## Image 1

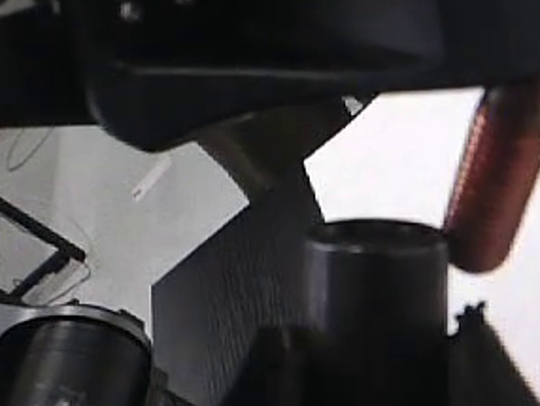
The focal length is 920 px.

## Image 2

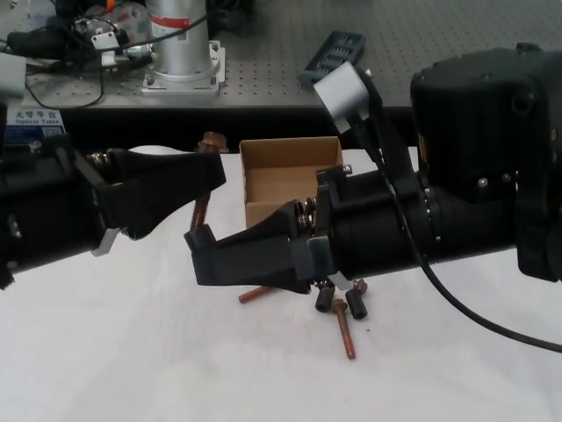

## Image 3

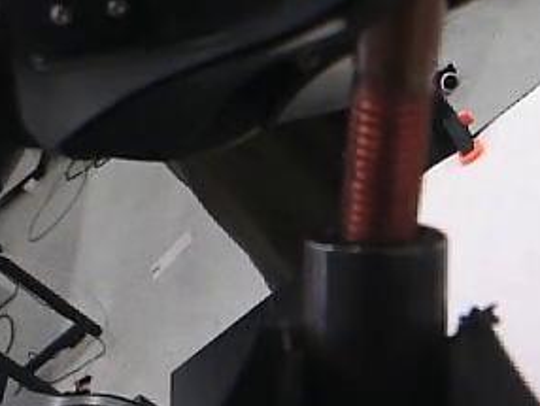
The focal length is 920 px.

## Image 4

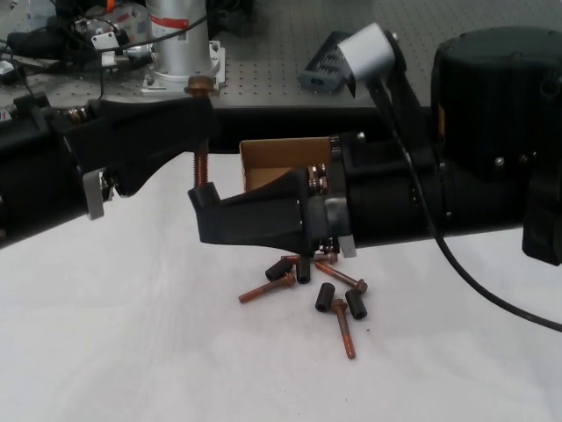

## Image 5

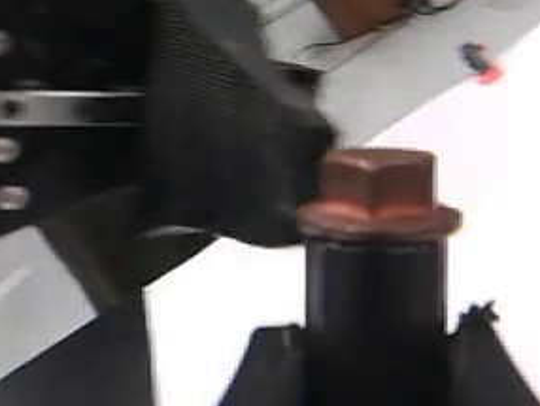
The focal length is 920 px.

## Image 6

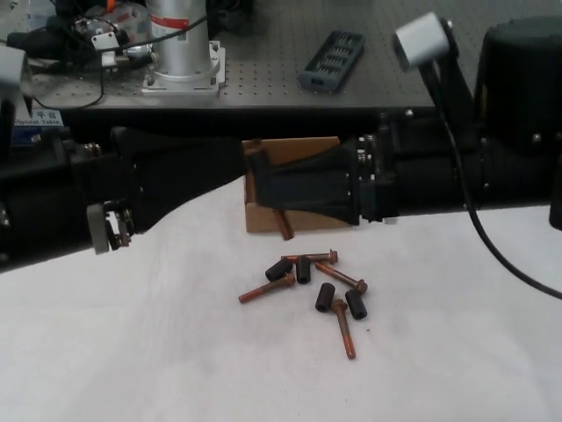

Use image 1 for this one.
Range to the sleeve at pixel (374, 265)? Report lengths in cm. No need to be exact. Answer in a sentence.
That's 10 cm.
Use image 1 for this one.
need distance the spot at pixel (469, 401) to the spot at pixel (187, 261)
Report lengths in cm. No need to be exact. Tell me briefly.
Approximately 64 cm.
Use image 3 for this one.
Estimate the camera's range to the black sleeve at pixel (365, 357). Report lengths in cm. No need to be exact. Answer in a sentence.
Its depth is about 10 cm.
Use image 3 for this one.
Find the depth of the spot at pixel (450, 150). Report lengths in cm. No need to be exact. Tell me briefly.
About 67 cm from the camera.
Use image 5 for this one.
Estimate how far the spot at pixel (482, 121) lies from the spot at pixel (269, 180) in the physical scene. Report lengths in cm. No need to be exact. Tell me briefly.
Roughly 50 cm in a straight line.
